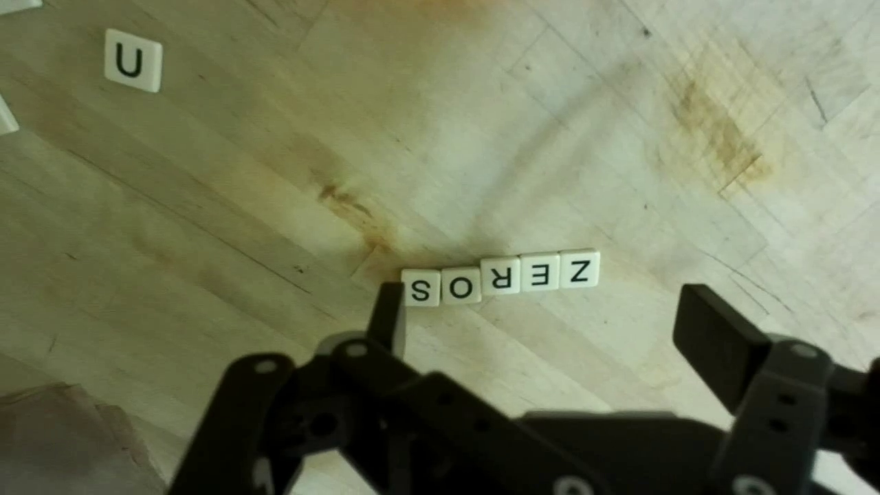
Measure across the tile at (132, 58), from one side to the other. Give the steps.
True size ~ 1.9 cm
Edges: (125, 85), (139, 37)
Apparent size = sqrt((139 - 125)**2 + (85 - 37)**2) = 50 px
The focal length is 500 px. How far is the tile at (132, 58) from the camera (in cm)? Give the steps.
Distance from the camera = focal length * true size / apparent size = 500 * 1.9 / 50 = 19.0 cm
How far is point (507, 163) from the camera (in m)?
0.218
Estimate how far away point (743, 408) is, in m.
0.089
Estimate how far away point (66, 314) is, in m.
0.243
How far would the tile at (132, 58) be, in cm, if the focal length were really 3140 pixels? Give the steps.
Distance from the camera = focal length * true size / apparent size = 3140 * 1.9 / 50 = 119.3 cm
